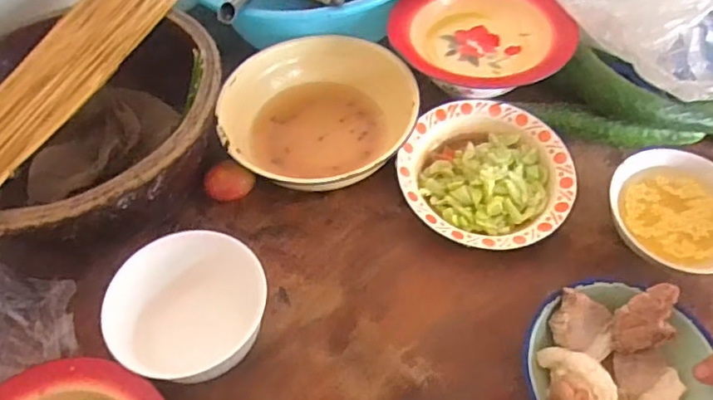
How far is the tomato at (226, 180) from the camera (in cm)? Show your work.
Edge pixels: (203, 181), (255, 181)
Physical span ≈ 6.1 cm
Span in the image = 255 − 203 = 52 px
Focal length ≈ 580 px
Depth = focal length × physical span / span in the image = 580 × 6.1 / 52 = 68.0 cm
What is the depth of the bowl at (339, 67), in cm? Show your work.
Edge pixels: (214, 112), (418, 112)
Physical span ≈ 25.4 cm
Span in the image = 418 − 214 = 204 px
Depth = focal length × physical span / span in the image = 580 × 25.4 / 204 = 72.2 cm
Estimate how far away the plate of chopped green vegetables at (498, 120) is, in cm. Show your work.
Edge pixels: (396, 175), (576, 175)
Physical span ≈ 21.6 cm
Span in the image = 576 − 396 = 180 px
Depth = focal length × physical span / span in the image = 580 × 21.6 / 180 = 69.6 cm
